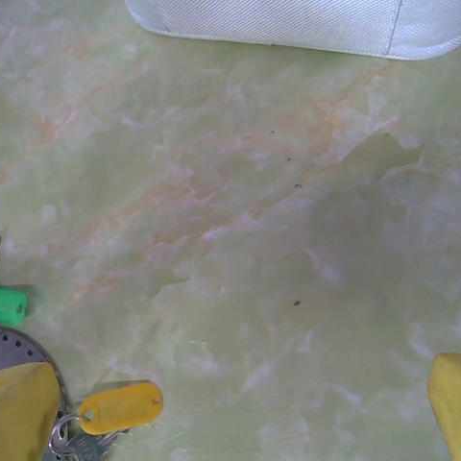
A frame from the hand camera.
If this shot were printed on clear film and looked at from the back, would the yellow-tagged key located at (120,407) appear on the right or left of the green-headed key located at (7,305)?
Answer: Left
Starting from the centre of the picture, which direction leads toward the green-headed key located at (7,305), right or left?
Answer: Left
